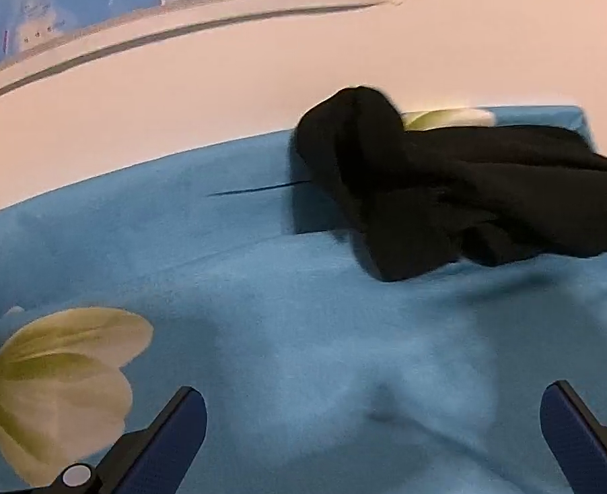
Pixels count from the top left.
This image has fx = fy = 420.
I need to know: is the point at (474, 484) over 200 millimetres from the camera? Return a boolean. False
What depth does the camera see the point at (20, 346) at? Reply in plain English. The range from the camera to the point at (20, 346) is 217 millimetres.
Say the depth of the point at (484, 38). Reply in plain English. From the viewpoint of this photo, the point at (484, 38) is 262 millimetres away.
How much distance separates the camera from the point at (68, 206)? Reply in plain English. From the look of it, the point at (68, 206) is 253 millimetres from the camera.
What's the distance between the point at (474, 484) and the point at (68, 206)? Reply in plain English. The distance of the point at (474, 484) from the point at (68, 206) is about 286 millimetres.
